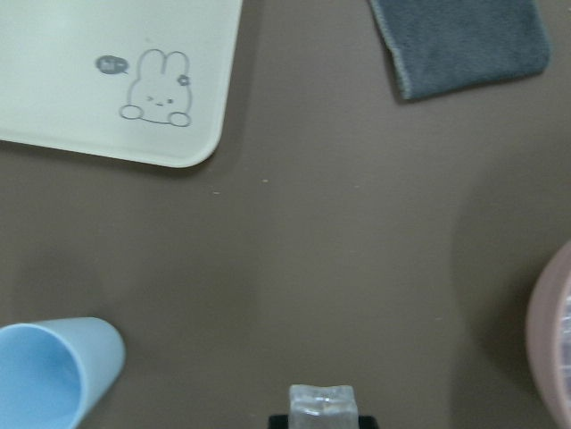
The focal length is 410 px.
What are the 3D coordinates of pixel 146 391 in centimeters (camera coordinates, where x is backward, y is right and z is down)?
(-32.8, -11.1, 14.2)

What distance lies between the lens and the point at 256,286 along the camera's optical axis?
0.330 meters

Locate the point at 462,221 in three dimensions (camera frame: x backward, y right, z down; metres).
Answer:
(-0.328, 0.140, 0.006)

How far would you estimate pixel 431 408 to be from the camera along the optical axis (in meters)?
0.318

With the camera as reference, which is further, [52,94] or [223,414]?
[52,94]

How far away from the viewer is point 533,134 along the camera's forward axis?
331 millimetres

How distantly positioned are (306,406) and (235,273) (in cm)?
19.6

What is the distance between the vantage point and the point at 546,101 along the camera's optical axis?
333mm

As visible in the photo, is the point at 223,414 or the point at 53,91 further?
the point at 53,91

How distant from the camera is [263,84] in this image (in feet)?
1.124

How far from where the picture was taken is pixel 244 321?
0.329 metres

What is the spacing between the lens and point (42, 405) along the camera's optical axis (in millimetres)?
293

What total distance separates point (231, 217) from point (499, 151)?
0.728 feet

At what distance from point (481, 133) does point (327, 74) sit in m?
0.133

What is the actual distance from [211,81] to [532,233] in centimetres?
28.5

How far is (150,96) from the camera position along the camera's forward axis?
0.344 m

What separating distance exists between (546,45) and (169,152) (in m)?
0.313

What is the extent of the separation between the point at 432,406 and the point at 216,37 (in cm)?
34.3

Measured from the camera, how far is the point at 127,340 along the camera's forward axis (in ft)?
1.087

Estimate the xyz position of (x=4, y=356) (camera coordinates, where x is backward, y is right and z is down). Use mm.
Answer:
(-276, -189, 96)
